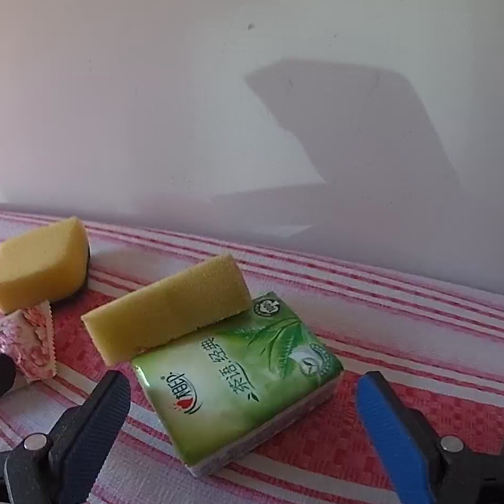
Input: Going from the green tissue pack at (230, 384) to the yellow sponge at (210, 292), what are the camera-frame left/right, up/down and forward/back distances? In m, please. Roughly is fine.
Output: left 0.01 metres, then up 0.03 metres, then forward 0.01 metres
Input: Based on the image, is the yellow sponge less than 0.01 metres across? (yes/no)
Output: no
